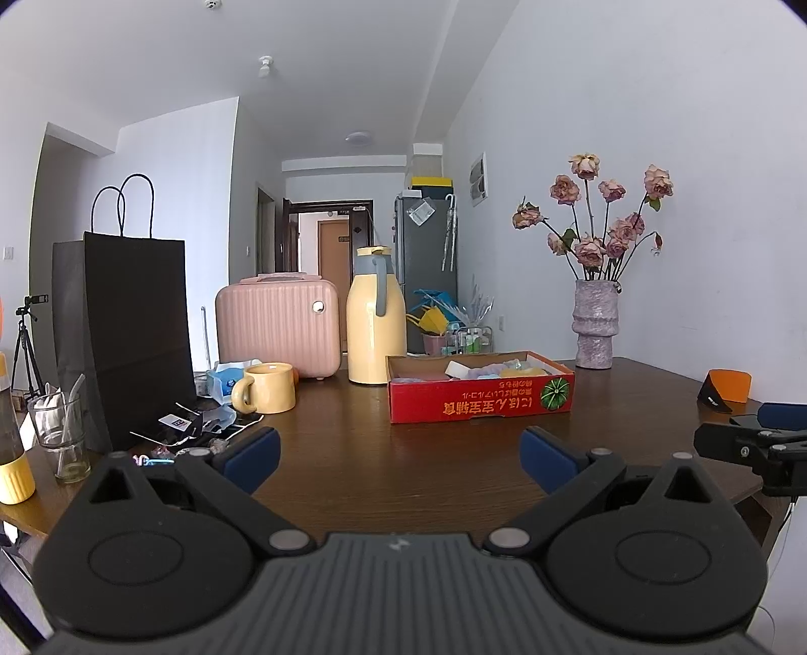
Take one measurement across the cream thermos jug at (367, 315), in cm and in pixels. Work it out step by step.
Actual size ~ 13.4 cm
Endpoints: (346, 315), (405, 315)
Size in pixels = 405 - 346 = 59 px
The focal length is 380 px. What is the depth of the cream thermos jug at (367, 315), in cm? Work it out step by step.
Distance from the camera = focal length * actual size / size in pixels = 380 * 13.4 / 59 = 86.3 cm
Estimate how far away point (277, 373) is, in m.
0.656
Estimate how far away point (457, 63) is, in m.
2.232
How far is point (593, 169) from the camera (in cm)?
76.0
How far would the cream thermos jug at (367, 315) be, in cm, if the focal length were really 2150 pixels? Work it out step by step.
Distance from the camera = focal length * actual size / size in pixels = 2150 * 13.4 / 59 = 488.3 cm
